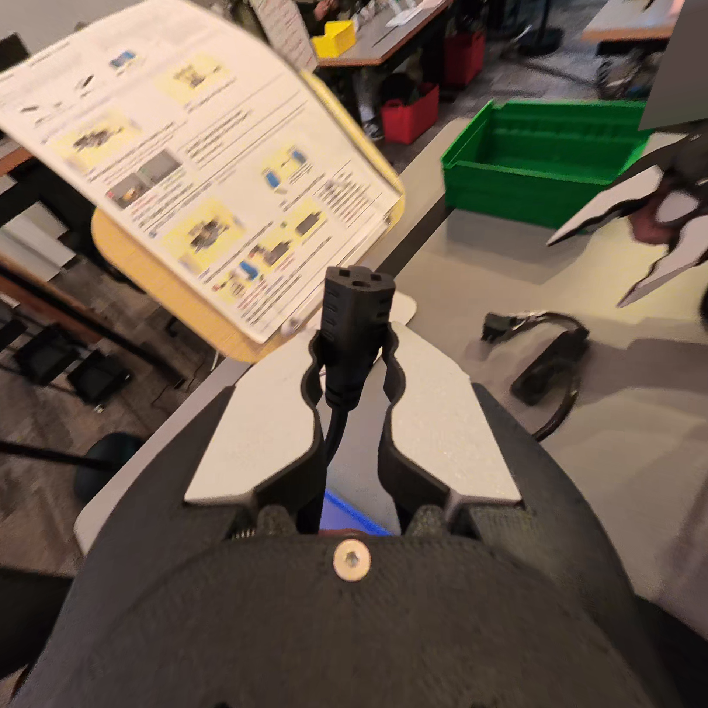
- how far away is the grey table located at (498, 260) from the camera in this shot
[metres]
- 0.54 metres
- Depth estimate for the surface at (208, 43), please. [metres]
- 0.36 metres
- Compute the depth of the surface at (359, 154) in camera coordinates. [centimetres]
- 41 centimetres
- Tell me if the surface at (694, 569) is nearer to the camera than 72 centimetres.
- yep
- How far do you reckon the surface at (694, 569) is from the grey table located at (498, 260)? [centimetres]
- 46 centimetres
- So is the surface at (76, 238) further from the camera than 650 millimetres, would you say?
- yep
